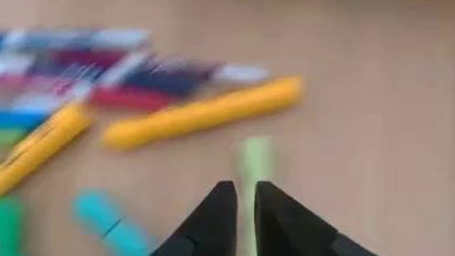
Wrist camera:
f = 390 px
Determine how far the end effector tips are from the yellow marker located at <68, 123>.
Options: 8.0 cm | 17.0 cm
17.0 cm
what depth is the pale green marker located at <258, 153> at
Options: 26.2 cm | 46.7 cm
26.2 cm
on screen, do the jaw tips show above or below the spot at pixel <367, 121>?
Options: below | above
below
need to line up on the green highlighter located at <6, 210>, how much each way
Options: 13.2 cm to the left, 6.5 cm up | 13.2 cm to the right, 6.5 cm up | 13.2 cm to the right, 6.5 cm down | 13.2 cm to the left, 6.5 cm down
13.2 cm to the left, 6.5 cm down
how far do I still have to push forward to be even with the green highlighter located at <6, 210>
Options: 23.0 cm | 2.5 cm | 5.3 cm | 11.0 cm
11.0 cm
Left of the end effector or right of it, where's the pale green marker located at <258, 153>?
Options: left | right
right
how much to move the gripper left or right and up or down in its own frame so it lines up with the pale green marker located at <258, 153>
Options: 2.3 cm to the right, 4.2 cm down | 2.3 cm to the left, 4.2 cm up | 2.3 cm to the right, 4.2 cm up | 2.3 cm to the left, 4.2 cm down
2.3 cm to the right, 4.2 cm down
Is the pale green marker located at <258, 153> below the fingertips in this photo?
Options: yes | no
no
